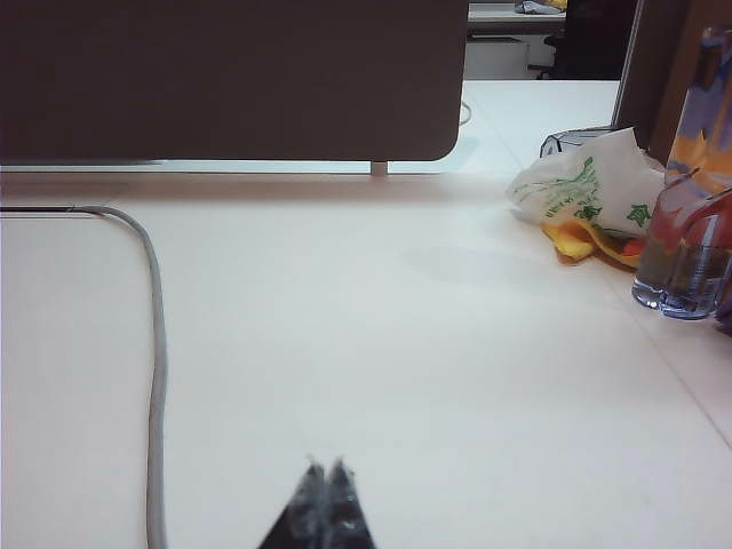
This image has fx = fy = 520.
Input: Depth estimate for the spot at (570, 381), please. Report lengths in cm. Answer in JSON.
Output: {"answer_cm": 34.1}
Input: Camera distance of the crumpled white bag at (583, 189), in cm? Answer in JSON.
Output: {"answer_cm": 48.9}
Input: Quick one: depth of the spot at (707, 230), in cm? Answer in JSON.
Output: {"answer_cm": 37.1}
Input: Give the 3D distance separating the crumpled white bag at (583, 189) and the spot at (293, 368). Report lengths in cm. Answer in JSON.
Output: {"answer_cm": 32.1}
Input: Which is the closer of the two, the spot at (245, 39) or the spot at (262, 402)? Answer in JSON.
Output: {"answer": "spot at (262, 402)"}
